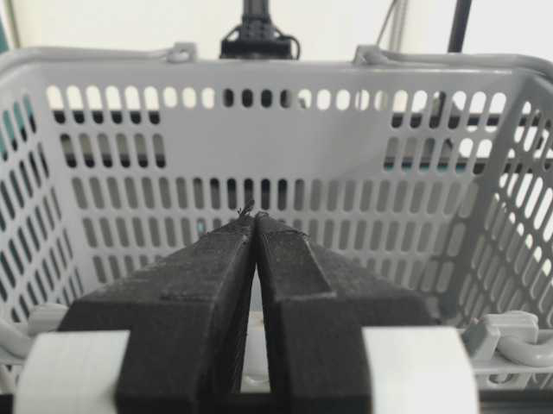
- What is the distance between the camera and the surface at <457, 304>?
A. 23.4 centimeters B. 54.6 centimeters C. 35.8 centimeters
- B
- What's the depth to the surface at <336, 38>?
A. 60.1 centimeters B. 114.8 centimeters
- B
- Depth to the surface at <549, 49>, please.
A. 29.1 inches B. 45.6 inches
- B
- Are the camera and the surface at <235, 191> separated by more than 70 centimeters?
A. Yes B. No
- B
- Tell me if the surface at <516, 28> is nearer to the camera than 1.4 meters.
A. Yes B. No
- A
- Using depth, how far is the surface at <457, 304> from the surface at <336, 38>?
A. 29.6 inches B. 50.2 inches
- A
